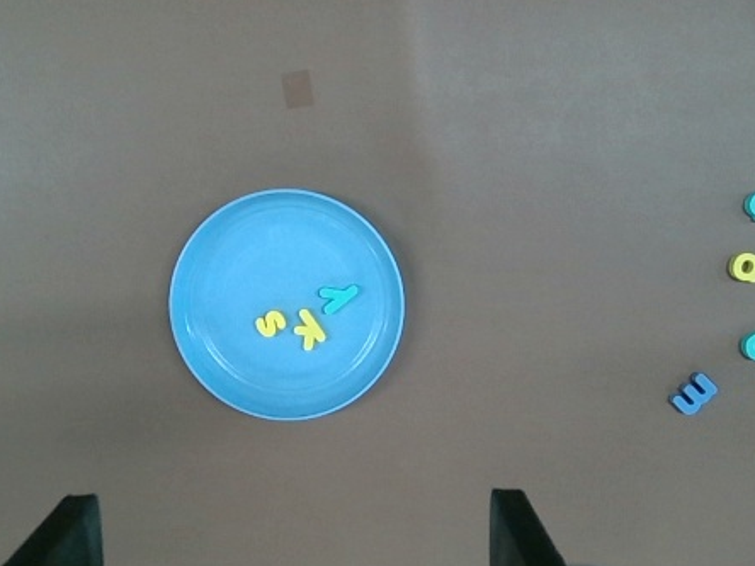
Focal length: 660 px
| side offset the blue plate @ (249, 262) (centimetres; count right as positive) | -6.9 |
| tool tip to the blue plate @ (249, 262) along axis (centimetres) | 40.8 |
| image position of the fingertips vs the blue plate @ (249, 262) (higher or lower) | lower |
